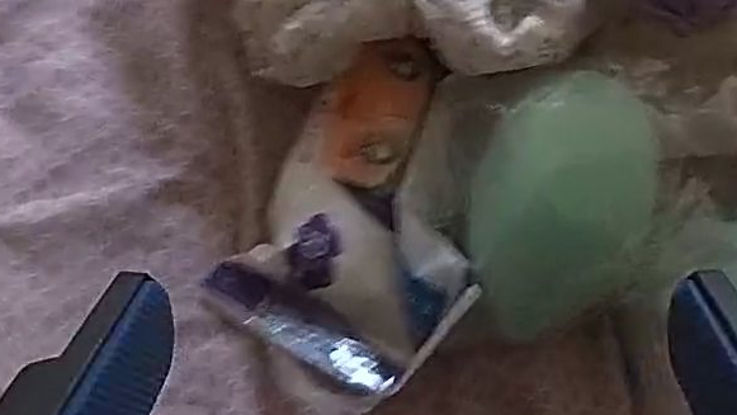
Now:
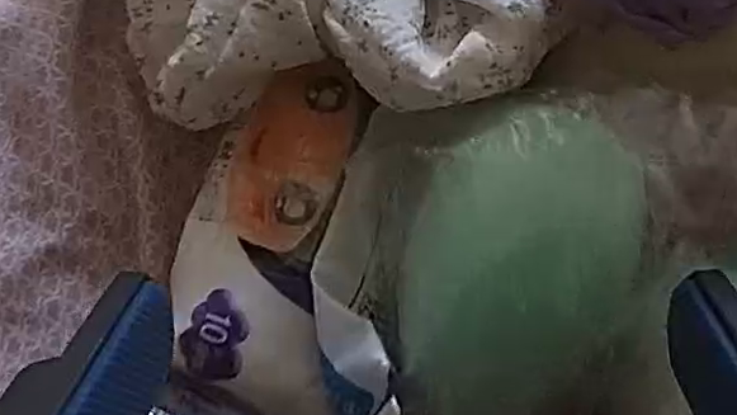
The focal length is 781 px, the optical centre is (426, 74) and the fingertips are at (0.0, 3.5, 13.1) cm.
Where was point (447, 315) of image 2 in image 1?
[502, 242]
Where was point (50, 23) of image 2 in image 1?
out of view
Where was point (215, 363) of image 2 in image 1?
[313, 274]
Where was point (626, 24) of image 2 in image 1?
[647, 17]
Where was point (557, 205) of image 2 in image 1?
[590, 154]
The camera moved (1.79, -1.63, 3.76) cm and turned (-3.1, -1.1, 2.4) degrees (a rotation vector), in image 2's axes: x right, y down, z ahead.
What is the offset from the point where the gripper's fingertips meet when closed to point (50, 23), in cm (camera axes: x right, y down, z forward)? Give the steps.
Match in image 1: out of view, so can't triangulate
Estimated depth ≈ 16.2 cm
Right of the camera ≈ -8.5 cm
Down from the camera ≈ -1.1 cm
Offset = (right, down, depth) − fingertips = (-8.5, -1.1, 16.2) − (0.0, 3.5, 13.1) = (-8.5, -4.6, 3.1) cm
Is that point where the fingertips would close? no
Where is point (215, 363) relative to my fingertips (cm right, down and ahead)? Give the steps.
Match in image 1: (313, 274)
Lens distortion: too large to triangulate
Estimated depth ≈ 12.8 cm
Right of the camera ≈ -3.7 cm
Down from the camera ≈ 5.1 cm
Offset = (right, down, depth) − fingertips = (-3.7, 5.1, 12.8) − (0.0, 3.5, 13.1) = (-3.7, 1.6, -0.3) cm
Is that point where the fingertips would close? maybe
